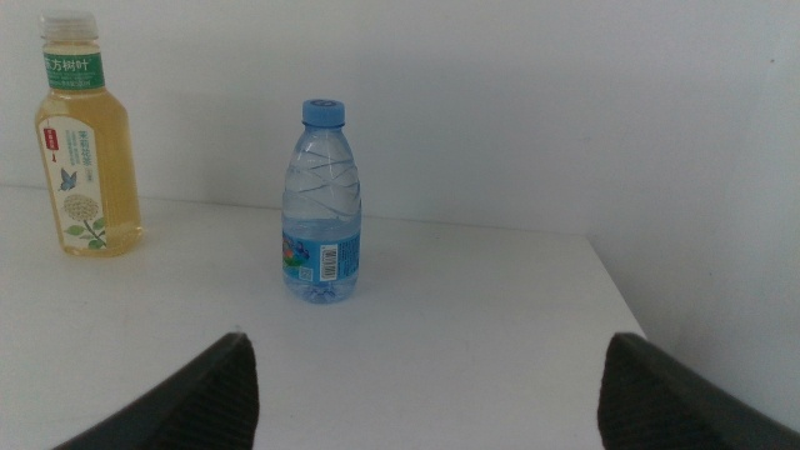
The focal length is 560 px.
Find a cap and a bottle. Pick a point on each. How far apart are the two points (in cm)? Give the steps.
Cap: at (323, 111), depth ≈ 42.3 cm
Bottle: at (320, 216), depth ≈ 44.7 cm
Gap in the image plane ≈ 7.8 cm
Depth gap = 44.7 - 42.3 = 2.4 cm
Distance = √(gap in the image plane² + depth gap²) = √(7.8² + 2.4²) = 8.2 cm
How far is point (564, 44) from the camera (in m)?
0.57
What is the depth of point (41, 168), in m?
0.64
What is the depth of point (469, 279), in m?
0.54
